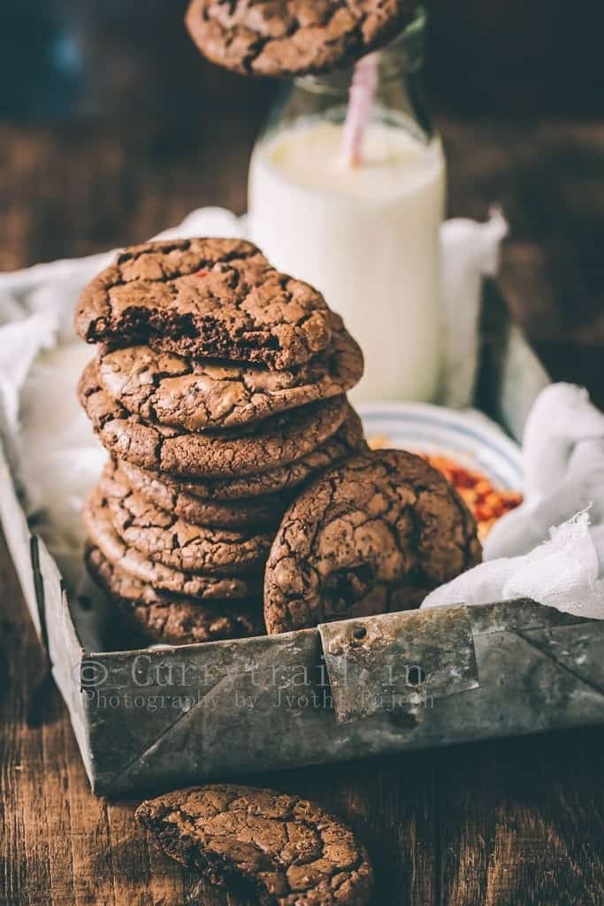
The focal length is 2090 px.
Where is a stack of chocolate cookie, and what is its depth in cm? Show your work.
Position in the image: (205, 426)
Edge pixels: (179, 641), (230, 239)
Apparent size = sqrt((230 - 179)**2 + (641 - 239)**2) = 405 px
Physical size ~ 12.1 cm
Distance = focal length * physical size / apparent size = 2090 * 12.1 / 405 = 62.4 cm
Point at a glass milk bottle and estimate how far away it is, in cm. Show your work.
Position in the image: (361, 211)
Edge pixels: (339, 72), (393, 399)
Apparent size = sqrt((393 - 339)**2 + (399 - 72)**2) = 331 px
Physical size ~ 11.9 cm
Distance = focal length * physical size / apparent size = 2090 * 11.9 / 331 = 75.1 cm
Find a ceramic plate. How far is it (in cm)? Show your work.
Position in the image: (447, 437)
Edge pixels: (357, 408), (521, 462)
Apparent size = sqrt((521 - 357)**2 + (462 - 408)**2) = 173 px
Physical size ~ 6.2 cm
Distance = focal length * physical size / apparent size = 2090 * 6.2 / 173 = 74.9 cm
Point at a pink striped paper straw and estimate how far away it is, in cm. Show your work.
Position in the image: (359, 110)
Edge pixels: (347, 165), (370, 53)
Apparent size = sqrt((370 - 347)**2 + (165 - 53)**2) = 114 px
Physical size ~ 4.0 cm
Distance = focal length * physical size / apparent size = 2090 * 4.0 / 114 = 73.3 cm
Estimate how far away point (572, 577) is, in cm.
60.7
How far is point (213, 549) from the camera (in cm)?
62.2
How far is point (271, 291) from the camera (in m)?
0.632
